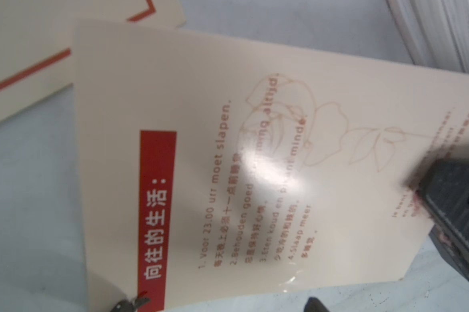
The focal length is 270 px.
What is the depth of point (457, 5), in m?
0.115
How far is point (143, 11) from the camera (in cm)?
7.1
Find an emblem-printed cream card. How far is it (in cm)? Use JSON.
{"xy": [255, 153], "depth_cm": 8.8}
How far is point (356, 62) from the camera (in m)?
0.083
